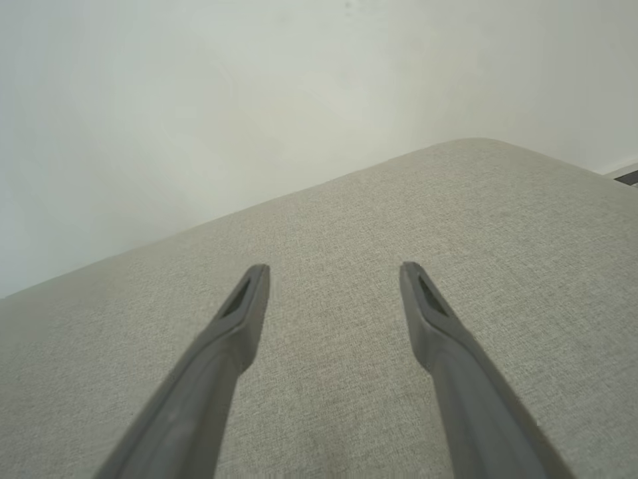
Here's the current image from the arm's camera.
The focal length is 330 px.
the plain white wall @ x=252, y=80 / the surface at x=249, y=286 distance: 53.6cm.
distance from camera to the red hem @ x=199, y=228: Not in frame.
